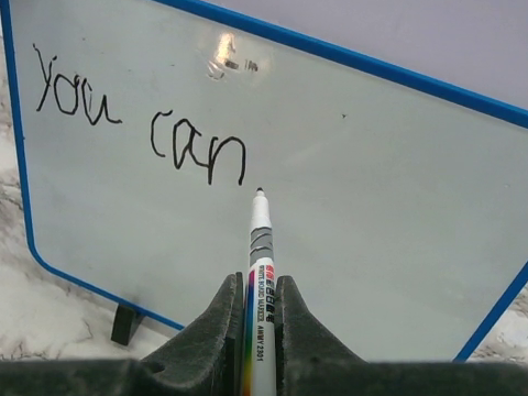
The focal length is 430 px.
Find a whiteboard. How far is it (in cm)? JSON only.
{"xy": [422, 195], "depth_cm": 21.0}
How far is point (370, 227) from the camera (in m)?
0.23
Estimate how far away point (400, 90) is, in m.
0.19
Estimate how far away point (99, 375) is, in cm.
3.6
